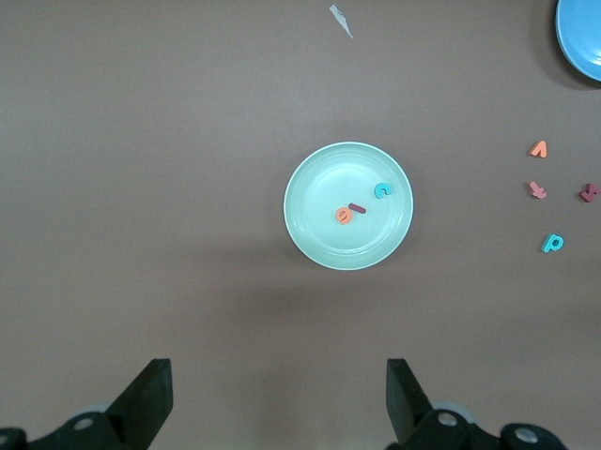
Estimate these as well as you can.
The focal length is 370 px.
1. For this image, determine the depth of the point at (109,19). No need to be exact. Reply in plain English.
That's 21 inches.
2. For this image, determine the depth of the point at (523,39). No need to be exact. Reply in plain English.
That's 21 inches.
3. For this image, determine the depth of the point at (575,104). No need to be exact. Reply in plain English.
That's 22 inches.
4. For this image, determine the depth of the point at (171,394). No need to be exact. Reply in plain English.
That's 6 inches.
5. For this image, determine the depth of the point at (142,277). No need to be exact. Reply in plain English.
That's 24 inches.
